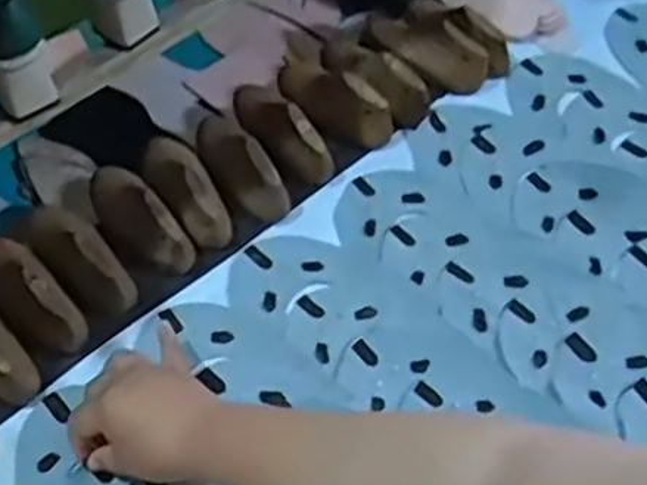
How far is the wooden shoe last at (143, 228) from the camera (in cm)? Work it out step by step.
Opposite edges: (94, 172), (187, 272)
Physical size: about 12.3 cm
Size in pixels = sqrt((187 - 94)^2 + (272 - 172)^2) = 137 px
Focal length: about 880 px
Distance from the camera = focal length * physical size / size in pixels = 880 * 12.3 / 137 = 79.0 cm
